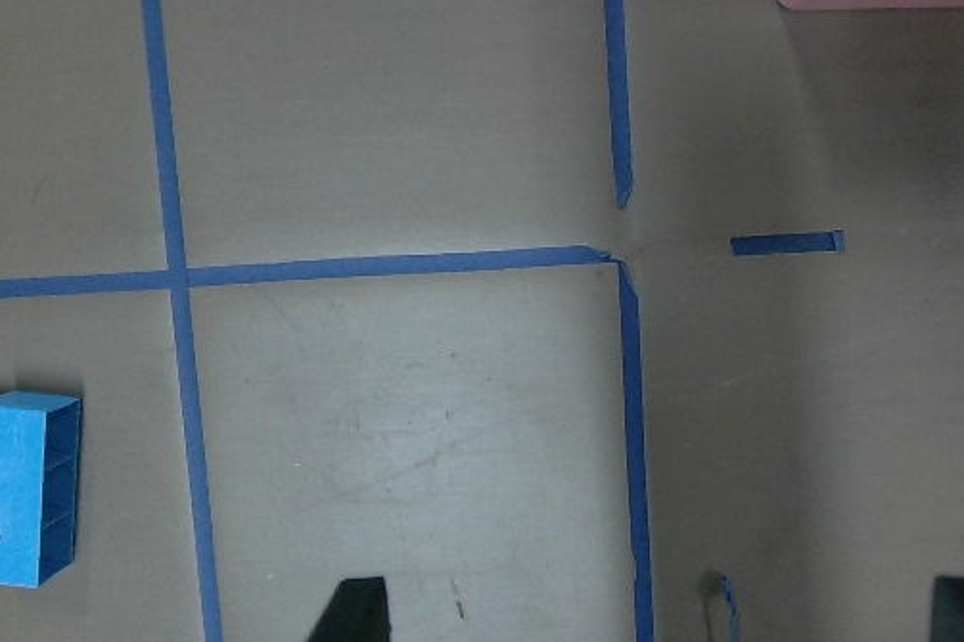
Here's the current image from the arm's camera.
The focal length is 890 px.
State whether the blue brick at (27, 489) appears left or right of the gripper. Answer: Hmm, left.
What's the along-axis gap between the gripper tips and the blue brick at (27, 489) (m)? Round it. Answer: 0.28 meters or so.
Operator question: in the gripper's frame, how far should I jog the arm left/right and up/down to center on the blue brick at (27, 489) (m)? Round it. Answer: Shift 0.31 meters left and 0.09 meters down.
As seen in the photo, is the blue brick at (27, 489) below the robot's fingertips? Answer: No.
